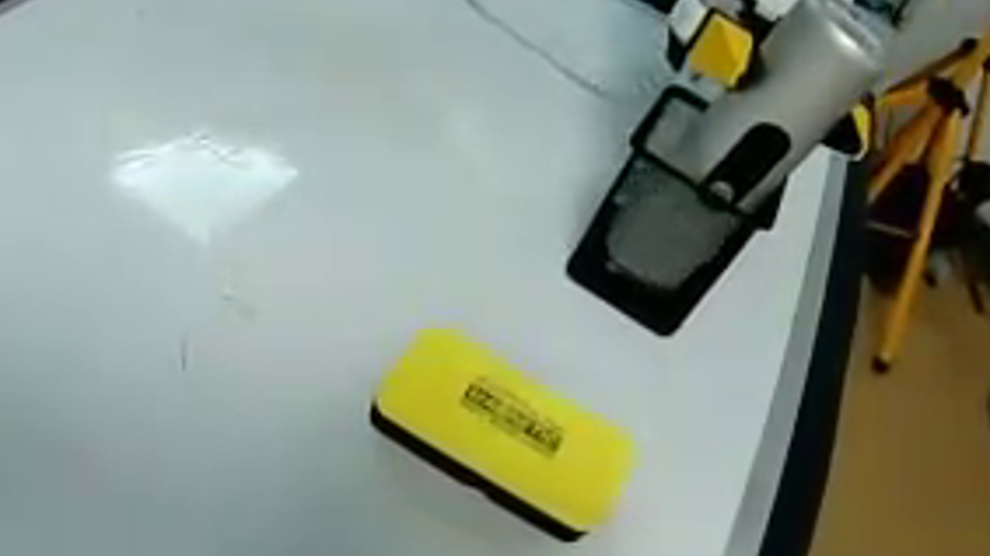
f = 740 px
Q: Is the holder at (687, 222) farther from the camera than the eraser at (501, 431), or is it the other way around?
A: The holder is the more distant one.
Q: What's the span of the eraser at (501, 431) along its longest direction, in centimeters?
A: About 10.9 cm.
